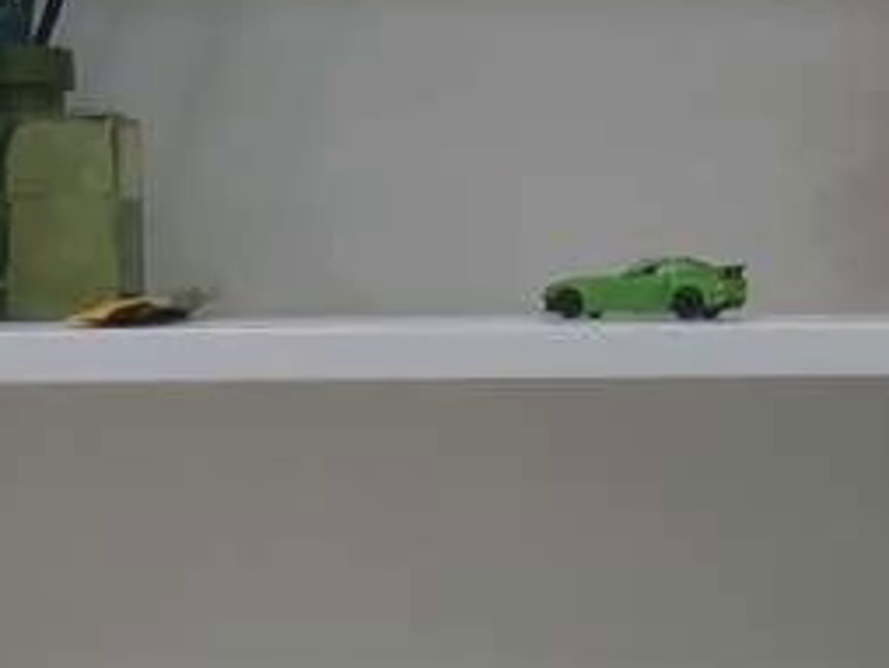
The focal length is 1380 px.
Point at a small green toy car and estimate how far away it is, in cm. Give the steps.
Location: (687, 288)
Edges: (547, 290), (743, 290)
Span in the image = 743 - 547 = 196 px
Actual span ~ 7.9 cm
Depth = focal length * actual span / span in the image = 1380 * 7.9 / 196 = 55.6 cm
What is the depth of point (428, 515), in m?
0.733
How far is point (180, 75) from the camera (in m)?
0.700
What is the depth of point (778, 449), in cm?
73.1
